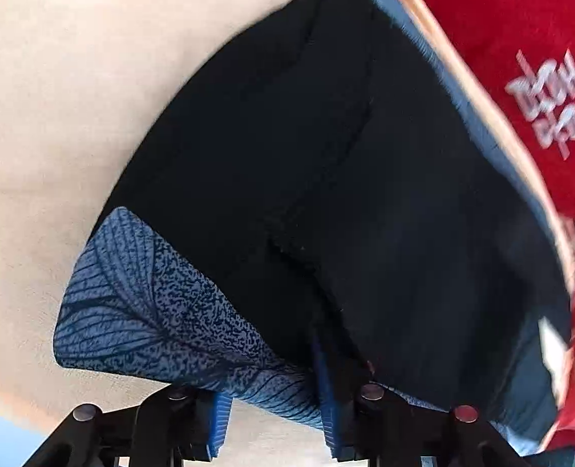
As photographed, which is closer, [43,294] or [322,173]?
[43,294]

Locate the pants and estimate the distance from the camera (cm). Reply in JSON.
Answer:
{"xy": [323, 190], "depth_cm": 14.8}

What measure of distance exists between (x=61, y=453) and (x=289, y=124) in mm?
151

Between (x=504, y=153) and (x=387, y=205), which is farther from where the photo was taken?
(x=504, y=153)

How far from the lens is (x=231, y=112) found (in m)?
0.133

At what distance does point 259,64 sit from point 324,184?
0.224ft

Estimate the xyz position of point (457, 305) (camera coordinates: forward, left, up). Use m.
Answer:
(0.185, -0.115, -0.047)

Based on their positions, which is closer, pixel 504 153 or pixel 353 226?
pixel 353 226

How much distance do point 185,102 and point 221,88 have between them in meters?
0.018

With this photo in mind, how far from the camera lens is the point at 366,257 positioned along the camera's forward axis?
15.5 centimetres

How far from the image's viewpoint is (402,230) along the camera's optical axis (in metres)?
0.168

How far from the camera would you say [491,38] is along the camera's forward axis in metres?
0.263

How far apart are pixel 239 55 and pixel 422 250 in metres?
0.149

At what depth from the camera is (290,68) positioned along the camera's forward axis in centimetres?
14.6

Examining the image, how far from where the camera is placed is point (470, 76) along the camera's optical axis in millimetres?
302

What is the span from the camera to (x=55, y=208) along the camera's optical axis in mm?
105

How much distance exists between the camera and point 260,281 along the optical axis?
0.406 ft

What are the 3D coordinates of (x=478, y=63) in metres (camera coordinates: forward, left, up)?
(0.297, -0.243, 0.218)
